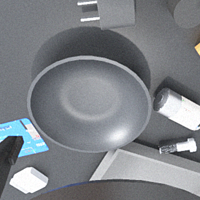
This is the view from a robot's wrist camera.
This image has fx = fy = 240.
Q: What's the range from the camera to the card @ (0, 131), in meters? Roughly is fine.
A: 0.29 m.
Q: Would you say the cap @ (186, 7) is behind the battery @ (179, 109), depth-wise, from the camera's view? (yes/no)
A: No.
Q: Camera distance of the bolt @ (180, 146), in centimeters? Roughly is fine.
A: Its depth is about 28 cm.
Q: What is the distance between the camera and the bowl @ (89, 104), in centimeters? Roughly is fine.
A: That's 26 cm.
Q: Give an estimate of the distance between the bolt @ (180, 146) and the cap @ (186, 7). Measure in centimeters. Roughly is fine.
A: The distance is about 17 cm.
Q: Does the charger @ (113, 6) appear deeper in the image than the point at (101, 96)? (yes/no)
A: No.
